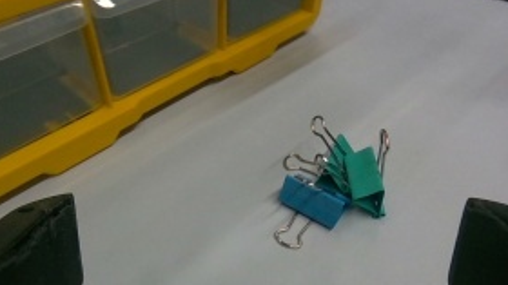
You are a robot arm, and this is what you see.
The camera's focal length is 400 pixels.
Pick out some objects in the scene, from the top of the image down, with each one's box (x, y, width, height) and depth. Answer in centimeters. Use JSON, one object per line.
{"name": "green binder clip", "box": [310, 116, 44, 78], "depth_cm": 27.9}
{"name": "green binder clip", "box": [345, 129, 45, 89], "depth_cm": 26.1}
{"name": "blue binder clip", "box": [274, 176, 76, 73], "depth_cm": 26.0}

